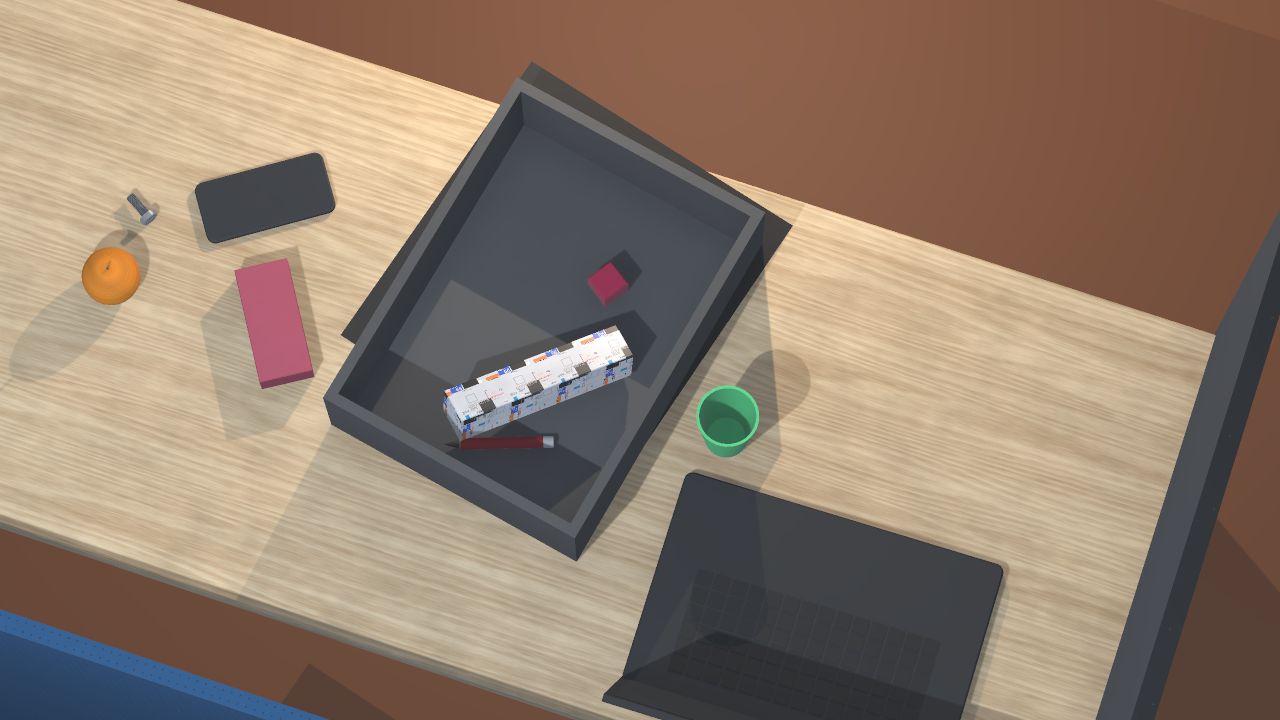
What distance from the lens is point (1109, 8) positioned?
5182mm

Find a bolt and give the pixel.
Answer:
(142, 210)

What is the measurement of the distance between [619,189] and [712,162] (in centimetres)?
66.0

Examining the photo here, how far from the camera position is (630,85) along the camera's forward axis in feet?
16.921

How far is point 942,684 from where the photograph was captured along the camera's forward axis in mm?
4343

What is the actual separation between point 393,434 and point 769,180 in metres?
0.973

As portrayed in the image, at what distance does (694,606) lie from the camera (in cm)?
436.2

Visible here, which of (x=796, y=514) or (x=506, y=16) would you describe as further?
(x=506, y=16)

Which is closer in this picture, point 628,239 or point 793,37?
point 628,239

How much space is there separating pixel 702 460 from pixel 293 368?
0.443 metres

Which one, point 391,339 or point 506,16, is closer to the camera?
point 391,339

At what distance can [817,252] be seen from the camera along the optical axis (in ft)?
14.667

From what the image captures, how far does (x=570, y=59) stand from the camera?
5166 millimetres

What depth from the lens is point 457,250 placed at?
14.659 ft

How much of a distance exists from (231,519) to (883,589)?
27.18 inches

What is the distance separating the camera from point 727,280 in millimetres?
4353

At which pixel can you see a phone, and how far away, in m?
(265,198), 4.477 m

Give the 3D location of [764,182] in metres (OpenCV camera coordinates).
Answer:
(0.153, -0.218, 5.127)

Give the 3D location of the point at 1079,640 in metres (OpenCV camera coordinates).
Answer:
(0.460, 0.294, 4.366)
